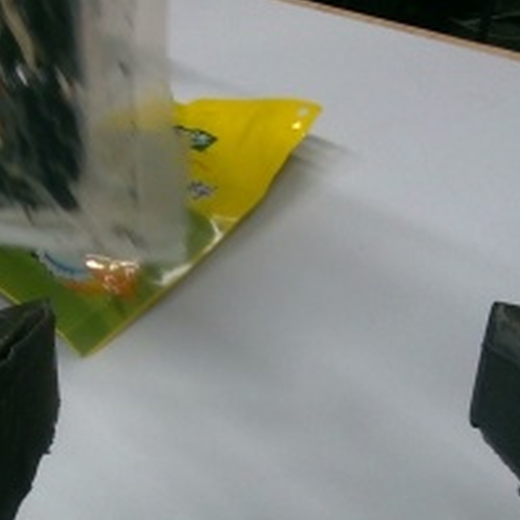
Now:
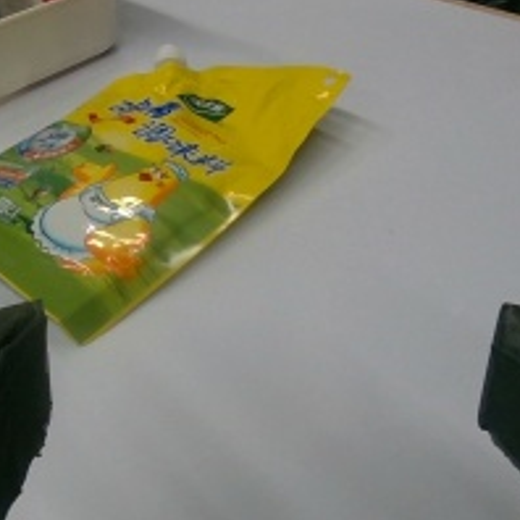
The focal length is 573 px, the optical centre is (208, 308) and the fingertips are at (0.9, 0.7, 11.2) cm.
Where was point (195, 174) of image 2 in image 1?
[183, 199]
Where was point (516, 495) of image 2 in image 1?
[502, 494]
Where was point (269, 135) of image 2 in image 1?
[249, 162]
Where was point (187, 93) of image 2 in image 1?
[174, 124]
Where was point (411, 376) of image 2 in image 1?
[391, 383]
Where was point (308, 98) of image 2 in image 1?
[284, 127]
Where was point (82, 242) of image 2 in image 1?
[82, 264]
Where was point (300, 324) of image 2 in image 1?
[282, 333]
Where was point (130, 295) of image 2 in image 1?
[126, 311]
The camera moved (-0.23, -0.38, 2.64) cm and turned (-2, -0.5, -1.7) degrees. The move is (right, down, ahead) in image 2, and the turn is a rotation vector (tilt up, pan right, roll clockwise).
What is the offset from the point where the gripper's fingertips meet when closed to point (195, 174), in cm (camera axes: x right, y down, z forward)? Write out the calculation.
In image 1: (183, 199)
Lens distortion: small
Without the rotation = (183, 199) rotated by (2, 0.5, 1.7) degrees = (191, 178)
Disparity in x = 191 − 195 = -4 px, too small to triangulate
Estimated depth ≈ 27.4 cm
Right of the camera = (x − centre x) × depth ÷ focal length = (195 − 208) × 27.4 ÷ 573 = -0.6 cm
Down from the camera = (y − centre y) × depth ÷ focal length = (174 − 308) × 27.4 ÷ 573 = -6.4 cm
From the fingertips = (right, down, depth) − fingertips = (-0.6, -6.4, 27.4) − (0.9, 0.7, 11.2) = (-1.5, -7.1, 16.2) cm
Between the fingers? no
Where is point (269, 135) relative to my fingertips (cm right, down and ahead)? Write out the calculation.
In image 1: (249, 162)
Lens distortion: small, but there's too little parallax to triangulate reliably
Estimated depth ≈ 29.5 cm
Right of the camera = (x − centre x) × depth ÷ focal length = (269 − 208) × 29.5 ÷ 573 = 3.1 cm
Down from the camera = (y − centre y) × depth ÷ focal length = (135 − 308) × 29.5 ÷ 573 = -8.9 cm
From the fingertips = (right, down, depth) − fingertips = (3.1, -8.9, 29.5) − (0.9, 0.7, 11.2) = (2.2, -9.6, 18.3) cm
Between the fingers? no
